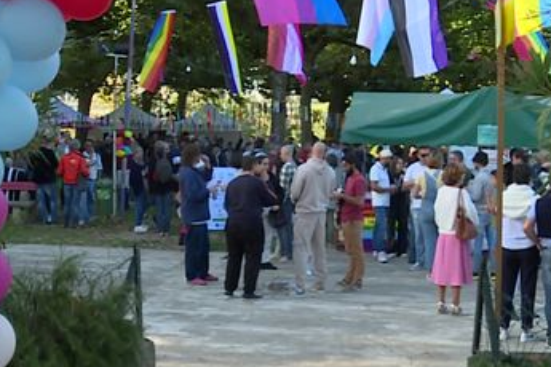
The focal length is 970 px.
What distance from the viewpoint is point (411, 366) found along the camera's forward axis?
8442mm

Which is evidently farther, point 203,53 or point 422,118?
point 203,53

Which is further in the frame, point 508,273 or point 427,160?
point 427,160

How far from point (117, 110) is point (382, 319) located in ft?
67.2

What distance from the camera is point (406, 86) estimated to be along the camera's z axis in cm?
3670

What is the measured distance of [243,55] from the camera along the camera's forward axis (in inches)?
1213

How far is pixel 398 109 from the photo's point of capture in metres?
13.5

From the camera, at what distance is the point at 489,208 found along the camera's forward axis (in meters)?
12.1

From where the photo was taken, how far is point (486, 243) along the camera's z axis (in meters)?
13.7

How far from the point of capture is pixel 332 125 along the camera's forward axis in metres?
39.5

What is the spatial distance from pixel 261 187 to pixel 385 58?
22505 mm

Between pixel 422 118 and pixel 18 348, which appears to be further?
pixel 422 118

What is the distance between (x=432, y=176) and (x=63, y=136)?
1177cm

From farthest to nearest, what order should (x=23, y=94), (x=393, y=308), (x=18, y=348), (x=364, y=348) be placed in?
(x=393, y=308)
(x=364, y=348)
(x=18, y=348)
(x=23, y=94)

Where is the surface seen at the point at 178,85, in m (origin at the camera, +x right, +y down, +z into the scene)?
(-3.36, -3.40, 33.75)

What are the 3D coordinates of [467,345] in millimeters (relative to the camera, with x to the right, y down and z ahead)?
(1814, 1533, 9214)

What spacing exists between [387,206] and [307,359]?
6985 millimetres

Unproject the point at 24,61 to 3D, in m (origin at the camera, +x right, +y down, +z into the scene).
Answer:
(-1.15, -0.56, 4.50)

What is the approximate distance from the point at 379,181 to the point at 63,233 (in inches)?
239

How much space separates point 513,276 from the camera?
949 cm

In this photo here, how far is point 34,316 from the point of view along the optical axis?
5633 mm

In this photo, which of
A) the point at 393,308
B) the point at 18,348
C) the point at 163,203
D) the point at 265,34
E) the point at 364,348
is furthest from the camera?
the point at 265,34

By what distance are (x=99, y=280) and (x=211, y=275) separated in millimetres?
7054
